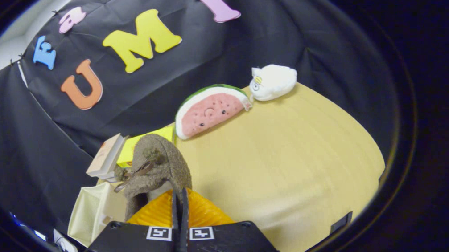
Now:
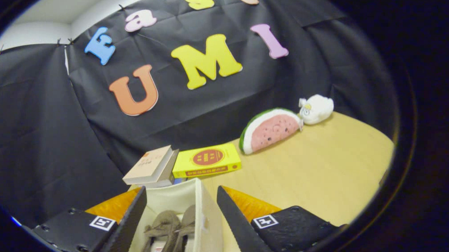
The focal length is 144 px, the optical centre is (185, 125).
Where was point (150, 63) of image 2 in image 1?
[88, 57]
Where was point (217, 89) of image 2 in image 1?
[157, 67]
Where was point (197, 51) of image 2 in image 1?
[128, 34]
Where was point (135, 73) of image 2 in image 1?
[77, 70]
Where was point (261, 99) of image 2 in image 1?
[211, 70]
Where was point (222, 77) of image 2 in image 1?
[160, 53]
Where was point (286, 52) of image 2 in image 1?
[237, 15]
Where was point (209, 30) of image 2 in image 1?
[139, 8]
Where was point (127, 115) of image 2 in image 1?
[83, 109]
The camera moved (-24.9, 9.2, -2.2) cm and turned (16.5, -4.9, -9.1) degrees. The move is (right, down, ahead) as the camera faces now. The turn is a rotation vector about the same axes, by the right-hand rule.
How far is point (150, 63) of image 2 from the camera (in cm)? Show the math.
In image 1: (88, 57)
Lens distortion: too large to triangulate
Estimated depth ≈ 81.7 cm
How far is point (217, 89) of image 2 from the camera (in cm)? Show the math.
In image 1: (157, 67)
Lens distortion: too large to triangulate
Estimated depth ≈ 81.3 cm
